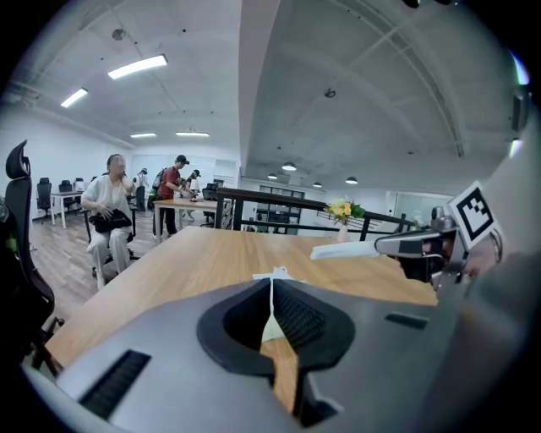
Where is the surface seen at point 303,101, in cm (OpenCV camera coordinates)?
(81.3, -288.2, 249.0)

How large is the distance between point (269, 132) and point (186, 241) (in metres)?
4.751

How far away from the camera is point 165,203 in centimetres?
154.9

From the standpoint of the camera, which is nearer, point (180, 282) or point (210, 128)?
point (180, 282)

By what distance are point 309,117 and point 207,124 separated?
3924 mm

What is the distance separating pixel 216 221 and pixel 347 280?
0.909m

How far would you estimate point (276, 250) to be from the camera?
1.888ft

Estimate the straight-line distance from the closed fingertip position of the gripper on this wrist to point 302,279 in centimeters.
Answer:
31.6

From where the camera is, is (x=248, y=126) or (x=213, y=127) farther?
(x=213, y=127)

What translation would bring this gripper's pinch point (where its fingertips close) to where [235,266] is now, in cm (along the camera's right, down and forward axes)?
(-12.3, 11.2, 28.8)

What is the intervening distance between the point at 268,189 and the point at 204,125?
479.6 cm

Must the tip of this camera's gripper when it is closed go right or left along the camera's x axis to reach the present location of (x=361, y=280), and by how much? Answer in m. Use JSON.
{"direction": "right", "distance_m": 0.322}

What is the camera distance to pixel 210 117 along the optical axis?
3.747m

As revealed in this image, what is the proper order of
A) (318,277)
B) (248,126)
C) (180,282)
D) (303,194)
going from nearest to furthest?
(180,282) → (318,277) → (248,126) → (303,194)

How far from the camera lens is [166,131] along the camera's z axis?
3.980 m

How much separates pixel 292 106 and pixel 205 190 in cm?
313.7

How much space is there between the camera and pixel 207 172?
4.993 m

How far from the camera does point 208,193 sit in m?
2.959

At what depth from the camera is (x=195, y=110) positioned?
3.264m

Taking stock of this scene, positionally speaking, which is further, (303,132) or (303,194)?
(303,194)

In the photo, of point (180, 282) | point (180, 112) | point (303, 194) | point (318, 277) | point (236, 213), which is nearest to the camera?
point (180, 282)

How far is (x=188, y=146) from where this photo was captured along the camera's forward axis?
4541 mm

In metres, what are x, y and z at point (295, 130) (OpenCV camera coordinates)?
(0.851, -2.924, 3.825)

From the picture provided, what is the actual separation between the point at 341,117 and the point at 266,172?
192.99 inches

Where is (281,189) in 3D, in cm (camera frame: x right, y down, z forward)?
(69.4, -166.3, 754.5)

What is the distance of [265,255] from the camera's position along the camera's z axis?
0.512 m

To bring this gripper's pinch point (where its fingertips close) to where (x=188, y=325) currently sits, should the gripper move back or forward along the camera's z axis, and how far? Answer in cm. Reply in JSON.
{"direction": "back", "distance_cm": 7.0}
